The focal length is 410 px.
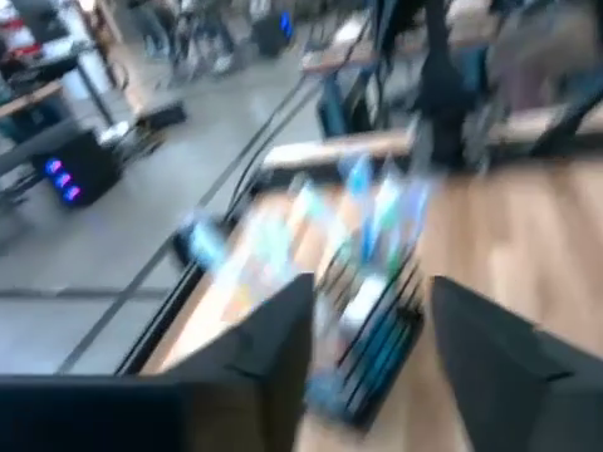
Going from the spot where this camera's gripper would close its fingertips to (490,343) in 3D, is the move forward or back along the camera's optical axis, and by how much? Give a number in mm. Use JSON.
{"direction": "back", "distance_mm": 38}

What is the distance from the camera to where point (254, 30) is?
196.74 inches

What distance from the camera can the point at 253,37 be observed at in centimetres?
503.7

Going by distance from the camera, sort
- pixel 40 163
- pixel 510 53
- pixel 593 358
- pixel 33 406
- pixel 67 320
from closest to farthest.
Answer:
1. pixel 33 406
2. pixel 593 358
3. pixel 510 53
4. pixel 67 320
5. pixel 40 163

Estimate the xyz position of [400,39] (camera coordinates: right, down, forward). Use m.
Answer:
(0.105, -0.197, 0.423)

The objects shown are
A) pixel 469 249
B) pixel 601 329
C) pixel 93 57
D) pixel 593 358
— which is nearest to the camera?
pixel 593 358

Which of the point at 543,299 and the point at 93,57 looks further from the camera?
the point at 93,57

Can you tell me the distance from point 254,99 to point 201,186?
1.765 meters

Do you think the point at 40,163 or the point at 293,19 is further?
the point at 293,19

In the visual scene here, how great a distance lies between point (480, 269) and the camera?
47.3cm

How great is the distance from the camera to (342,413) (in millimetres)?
353

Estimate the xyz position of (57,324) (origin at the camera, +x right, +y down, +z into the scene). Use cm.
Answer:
(-117.6, 47.8, 205.6)

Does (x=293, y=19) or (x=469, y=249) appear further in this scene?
(x=293, y=19)

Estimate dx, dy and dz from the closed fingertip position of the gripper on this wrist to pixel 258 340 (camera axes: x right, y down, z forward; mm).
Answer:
(-27, 0, -38)

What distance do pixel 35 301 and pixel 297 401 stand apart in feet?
8.650

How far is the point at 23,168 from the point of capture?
10.618ft

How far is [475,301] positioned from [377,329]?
27.9cm

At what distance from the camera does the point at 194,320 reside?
54.9cm

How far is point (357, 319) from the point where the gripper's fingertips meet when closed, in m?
0.237

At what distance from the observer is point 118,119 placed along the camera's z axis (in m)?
4.139

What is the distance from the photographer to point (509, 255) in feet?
1.568

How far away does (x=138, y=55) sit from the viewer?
4951 millimetres

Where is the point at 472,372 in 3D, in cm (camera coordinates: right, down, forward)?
(3.4, 2.9, 7.8)

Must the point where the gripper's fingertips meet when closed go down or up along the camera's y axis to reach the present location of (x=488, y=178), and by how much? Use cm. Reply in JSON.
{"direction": "up", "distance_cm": 9.5}

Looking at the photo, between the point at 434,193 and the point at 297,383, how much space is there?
0.594 metres

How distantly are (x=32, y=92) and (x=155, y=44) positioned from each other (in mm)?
2240

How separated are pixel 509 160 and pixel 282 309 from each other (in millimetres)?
645
